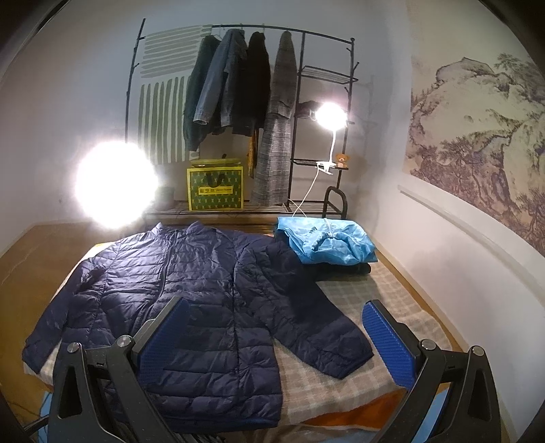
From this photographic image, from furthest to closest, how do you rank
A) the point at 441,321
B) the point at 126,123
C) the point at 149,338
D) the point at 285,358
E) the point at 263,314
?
the point at 126,123, the point at 441,321, the point at 263,314, the point at 285,358, the point at 149,338

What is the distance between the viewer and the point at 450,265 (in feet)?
2.604

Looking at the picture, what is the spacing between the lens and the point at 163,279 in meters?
0.519

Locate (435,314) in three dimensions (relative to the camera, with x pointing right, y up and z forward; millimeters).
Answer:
(890, -437, 851)

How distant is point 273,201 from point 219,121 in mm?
543

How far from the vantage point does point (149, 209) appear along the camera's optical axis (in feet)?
4.041

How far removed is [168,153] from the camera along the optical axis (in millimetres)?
1094

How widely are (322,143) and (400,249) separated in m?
0.921

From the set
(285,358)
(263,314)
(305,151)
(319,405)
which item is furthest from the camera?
(305,151)

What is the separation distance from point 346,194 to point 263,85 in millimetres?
1247

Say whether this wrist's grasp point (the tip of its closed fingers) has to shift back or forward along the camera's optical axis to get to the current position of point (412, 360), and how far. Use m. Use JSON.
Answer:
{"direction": "back", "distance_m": 0.070}

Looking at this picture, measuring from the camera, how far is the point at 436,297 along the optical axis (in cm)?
87.1

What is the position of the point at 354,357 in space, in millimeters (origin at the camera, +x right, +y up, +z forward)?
(167, -257, 366)

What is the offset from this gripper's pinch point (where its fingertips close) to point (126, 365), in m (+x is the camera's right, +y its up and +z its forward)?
(-0.054, -0.010, -0.078)

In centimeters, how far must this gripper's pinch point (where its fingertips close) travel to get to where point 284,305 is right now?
39.2

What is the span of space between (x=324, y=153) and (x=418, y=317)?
1.283 meters

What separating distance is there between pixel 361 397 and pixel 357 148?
1772mm

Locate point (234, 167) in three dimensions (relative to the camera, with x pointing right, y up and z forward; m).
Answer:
(-0.226, 0.388, 1.151)

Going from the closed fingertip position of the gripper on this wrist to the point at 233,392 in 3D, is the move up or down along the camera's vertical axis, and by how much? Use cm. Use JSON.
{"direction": "down", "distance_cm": 23.0}

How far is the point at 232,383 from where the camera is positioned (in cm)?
29.8

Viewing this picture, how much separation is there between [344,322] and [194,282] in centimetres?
39.3

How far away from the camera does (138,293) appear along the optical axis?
0.446 m

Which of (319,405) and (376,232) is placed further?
(376,232)

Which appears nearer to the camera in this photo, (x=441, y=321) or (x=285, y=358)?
(x=285, y=358)

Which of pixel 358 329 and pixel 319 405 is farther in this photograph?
pixel 358 329

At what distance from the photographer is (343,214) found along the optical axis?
1368 mm

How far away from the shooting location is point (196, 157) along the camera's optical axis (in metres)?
1.158
